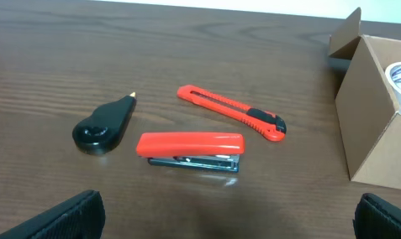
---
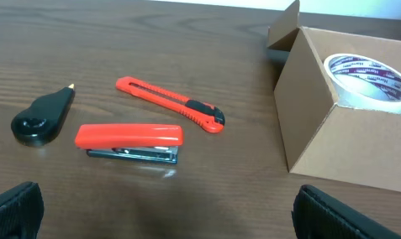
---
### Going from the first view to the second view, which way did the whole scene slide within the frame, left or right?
left

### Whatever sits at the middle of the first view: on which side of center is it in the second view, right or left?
left

